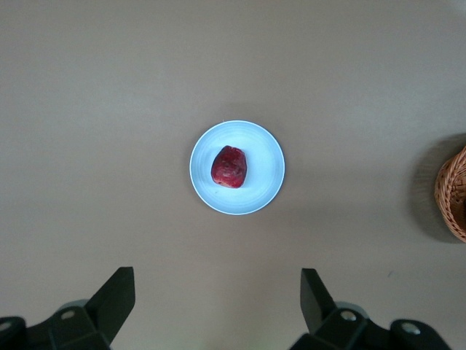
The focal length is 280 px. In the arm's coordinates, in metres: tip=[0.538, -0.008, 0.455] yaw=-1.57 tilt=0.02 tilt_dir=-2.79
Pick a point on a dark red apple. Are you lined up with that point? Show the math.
Dark red apple: at (228, 167)
Where the gripper would land: (228, 188)
Gap right in the image ≈ 0.001 m
Gap up in the image ≈ 0.042 m
Image right, in the arm's axes = (cos(yaw), sin(yaw)) = (cos(-1.57), sin(-1.57)) = (0.001, -1.000)
Image up, in the arm's axes = (-sin(yaw), cos(yaw)) = (1.000, 0.001)
Move = gap right × image right + gap up × image up = 0.001 × (0.001, -1.000) + 0.042 × (1.000, 0.001) = (0.042, -0.001) m
New position = tip + move = (0.538, -0.008) + (0.042, -0.001) = (0.580, -0.009) m
Distance to move = √(0.042² + (-0.001)²) = 0.042 m
Lined up (within 0.02 m)? 0.042 ≥ 0.02, so no
